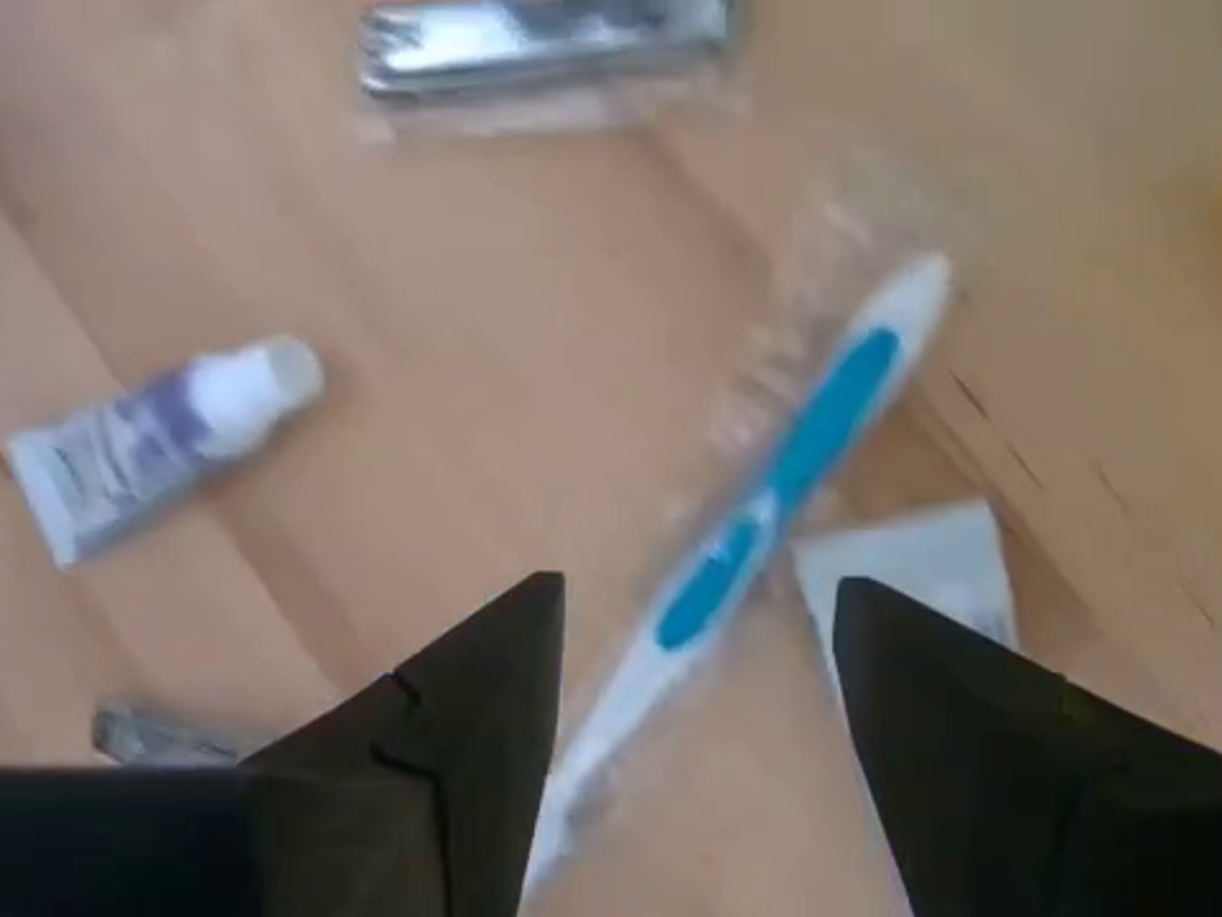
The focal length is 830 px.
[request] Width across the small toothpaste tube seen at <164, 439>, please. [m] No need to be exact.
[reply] 0.03
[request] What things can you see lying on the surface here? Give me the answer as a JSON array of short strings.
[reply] ["small white and purple tube", "white and blue toothbrush-like item in clear wrapping", "white packet", "shiny silver item in clear wrapping", "small greyish item partly hidden by the gripper"]
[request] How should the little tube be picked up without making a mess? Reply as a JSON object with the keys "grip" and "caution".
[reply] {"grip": "close gently across the tube's body or hold it by the cap", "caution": "avoid squeezing hard, as the contents could be forced out"}
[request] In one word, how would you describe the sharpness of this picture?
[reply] Blurry
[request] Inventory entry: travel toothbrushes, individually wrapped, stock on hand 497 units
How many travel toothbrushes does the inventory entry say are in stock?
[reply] The entry lists 497 units in stock.
